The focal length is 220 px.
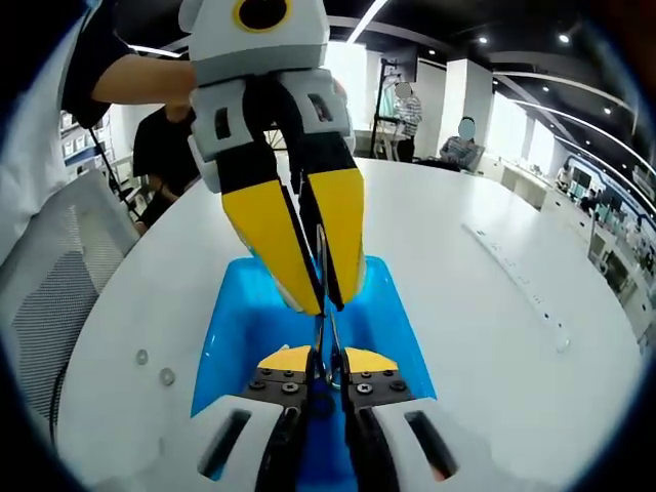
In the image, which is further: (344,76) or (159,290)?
(344,76)

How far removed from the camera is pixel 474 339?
162 mm

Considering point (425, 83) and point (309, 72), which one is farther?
point (425, 83)

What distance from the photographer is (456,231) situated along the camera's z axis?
331 mm

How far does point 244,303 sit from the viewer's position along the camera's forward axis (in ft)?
0.545

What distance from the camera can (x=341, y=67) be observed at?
2902 mm

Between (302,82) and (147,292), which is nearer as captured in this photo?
(302,82)

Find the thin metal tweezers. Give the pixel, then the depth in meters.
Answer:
(325,292), 0.073 meters

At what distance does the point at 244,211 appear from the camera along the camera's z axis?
67 mm

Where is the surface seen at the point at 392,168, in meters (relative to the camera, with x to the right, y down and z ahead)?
(0.195, -0.257, 0.624)

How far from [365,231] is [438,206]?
216 mm

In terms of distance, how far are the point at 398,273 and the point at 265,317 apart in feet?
0.491

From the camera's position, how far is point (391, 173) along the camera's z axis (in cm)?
57.7

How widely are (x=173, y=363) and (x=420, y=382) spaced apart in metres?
0.181

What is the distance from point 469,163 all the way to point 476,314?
227.1 cm

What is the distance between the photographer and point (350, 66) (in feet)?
9.505

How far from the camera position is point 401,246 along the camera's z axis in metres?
0.280

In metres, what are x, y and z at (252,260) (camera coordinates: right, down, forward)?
(-0.059, 0.008, 0.161)
